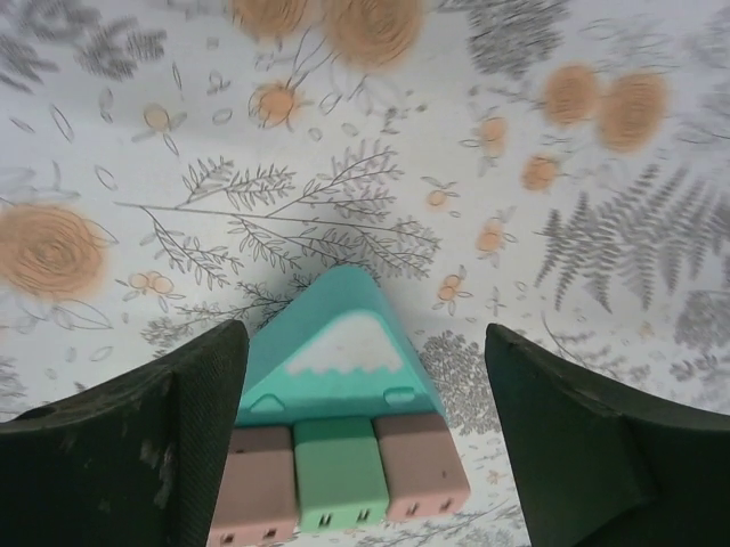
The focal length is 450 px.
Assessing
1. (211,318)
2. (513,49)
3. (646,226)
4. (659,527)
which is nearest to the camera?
(659,527)

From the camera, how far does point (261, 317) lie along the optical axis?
0.772ft

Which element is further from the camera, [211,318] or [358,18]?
[211,318]

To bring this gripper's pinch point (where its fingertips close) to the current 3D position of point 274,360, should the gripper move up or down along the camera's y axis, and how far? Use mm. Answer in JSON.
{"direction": "down", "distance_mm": 20}

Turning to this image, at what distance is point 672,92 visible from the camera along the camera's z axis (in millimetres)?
233

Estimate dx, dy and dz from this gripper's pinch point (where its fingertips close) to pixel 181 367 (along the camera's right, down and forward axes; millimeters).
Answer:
(-42, 2, -48)

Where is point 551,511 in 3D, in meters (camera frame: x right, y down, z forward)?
(0.041, 0.051, 0.095)

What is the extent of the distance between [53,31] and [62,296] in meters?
0.11

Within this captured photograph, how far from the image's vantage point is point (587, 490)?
7.9 cm

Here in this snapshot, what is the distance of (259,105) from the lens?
0.19 meters

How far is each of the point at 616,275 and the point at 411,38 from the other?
0.649ft

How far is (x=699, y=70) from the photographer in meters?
0.23

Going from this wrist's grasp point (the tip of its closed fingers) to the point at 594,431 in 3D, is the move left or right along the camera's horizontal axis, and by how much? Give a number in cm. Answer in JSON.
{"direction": "right", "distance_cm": 3.9}

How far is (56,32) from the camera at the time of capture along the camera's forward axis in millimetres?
161

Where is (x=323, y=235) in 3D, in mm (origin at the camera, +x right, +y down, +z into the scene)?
(-19, -19, 222)

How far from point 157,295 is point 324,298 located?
3.33 inches

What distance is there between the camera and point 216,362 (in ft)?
0.39

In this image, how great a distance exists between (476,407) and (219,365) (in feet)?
0.76

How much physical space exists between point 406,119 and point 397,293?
0.305 feet

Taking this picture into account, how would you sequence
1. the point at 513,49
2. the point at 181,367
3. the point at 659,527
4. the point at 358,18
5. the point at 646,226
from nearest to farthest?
the point at 659,527 < the point at 181,367 < the point at 358,18 < the point at 513,49 < the point at 646,226

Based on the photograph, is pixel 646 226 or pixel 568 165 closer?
pixel 568 165

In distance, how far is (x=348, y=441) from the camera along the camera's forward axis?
219mm

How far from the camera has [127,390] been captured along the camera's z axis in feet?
0.29

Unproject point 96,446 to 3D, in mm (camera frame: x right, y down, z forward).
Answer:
(-41, 26, 68)

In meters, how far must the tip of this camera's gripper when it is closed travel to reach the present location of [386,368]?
0.07

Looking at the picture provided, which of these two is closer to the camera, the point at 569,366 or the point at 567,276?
the point at 569,366

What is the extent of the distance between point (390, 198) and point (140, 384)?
157 mm
